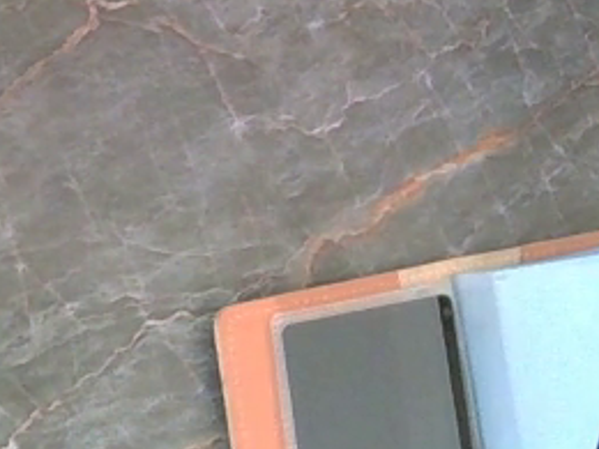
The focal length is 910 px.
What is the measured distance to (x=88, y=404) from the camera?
247 millimetres

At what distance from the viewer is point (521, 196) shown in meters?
0.300

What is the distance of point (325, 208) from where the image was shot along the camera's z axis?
0.899ft

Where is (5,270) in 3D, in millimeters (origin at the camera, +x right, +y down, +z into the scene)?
(-79, 13, 238)

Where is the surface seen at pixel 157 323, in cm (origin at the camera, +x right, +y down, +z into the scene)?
(-4.0, 2.8, 25.4)

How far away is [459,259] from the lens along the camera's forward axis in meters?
0.289

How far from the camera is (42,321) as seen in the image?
24.2 cm

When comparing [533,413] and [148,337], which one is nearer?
[148,337]

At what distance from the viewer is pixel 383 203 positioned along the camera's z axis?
0.281 meters

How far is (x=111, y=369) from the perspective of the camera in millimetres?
249

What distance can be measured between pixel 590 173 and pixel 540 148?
0.020m

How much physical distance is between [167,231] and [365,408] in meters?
0.074

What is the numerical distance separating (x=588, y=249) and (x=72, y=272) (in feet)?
0.511

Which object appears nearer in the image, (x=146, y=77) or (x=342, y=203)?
(x=146, y=77)

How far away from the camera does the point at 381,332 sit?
0.882 feet

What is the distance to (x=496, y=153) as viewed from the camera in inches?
11.66

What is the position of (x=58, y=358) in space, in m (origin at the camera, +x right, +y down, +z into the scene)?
(-0.065, 0.036, 0.244)

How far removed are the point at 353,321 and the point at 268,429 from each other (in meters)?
0.038

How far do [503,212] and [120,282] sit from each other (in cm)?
12.2

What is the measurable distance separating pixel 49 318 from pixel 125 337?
0.072ft
